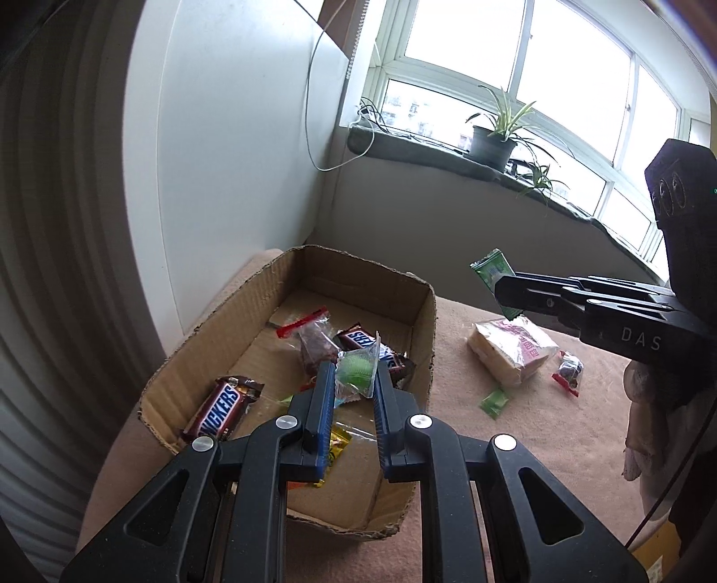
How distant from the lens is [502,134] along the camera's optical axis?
608mm

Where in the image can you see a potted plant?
(493, 144)

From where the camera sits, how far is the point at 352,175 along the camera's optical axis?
719 mm

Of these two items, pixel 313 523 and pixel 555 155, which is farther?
pixel 555 155

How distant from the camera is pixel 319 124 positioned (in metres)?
0.518

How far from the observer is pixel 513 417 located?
0.245 meters

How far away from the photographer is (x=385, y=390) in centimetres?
9.7

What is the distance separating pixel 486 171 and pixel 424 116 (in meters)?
0.837

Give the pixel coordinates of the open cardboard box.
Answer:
[426, 314]

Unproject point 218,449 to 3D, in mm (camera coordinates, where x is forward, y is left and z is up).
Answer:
(64, 39, -44)

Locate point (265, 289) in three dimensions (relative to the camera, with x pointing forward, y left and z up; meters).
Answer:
(0.273, 0.089, 0.008)

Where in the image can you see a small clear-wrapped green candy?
[356, 375]

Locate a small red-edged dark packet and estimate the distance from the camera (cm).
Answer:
(567,375), 29.1 cm

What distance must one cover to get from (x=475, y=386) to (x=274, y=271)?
253mm

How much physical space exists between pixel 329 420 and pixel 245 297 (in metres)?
0.180

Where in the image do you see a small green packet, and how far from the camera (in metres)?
(493,402), 0.256 metres

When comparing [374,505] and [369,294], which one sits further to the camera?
[369,294]

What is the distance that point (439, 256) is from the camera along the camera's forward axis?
81.1cm

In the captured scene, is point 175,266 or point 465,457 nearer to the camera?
point 465,457

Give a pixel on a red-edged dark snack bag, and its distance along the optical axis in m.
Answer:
[314,341], 0.236 m

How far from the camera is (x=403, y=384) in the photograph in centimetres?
24.8

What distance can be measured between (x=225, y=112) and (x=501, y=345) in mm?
393

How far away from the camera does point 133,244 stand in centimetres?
14.7
